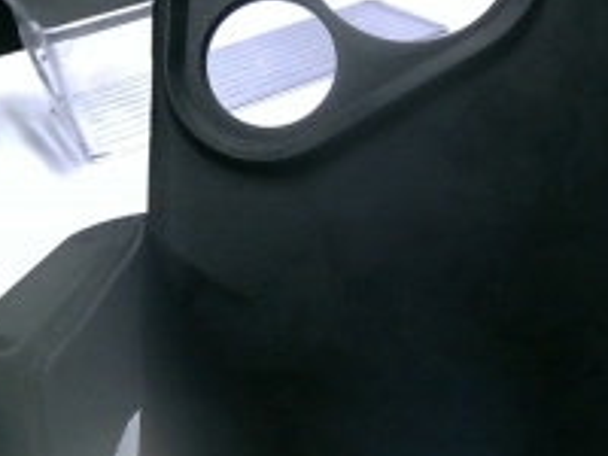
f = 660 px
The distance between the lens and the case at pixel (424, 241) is 3.1 inches.
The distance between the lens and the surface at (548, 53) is 3.0 inches.
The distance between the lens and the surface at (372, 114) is 3.1 inches.
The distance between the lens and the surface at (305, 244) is 3.3 inches.
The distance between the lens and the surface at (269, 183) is 3.3 inches.
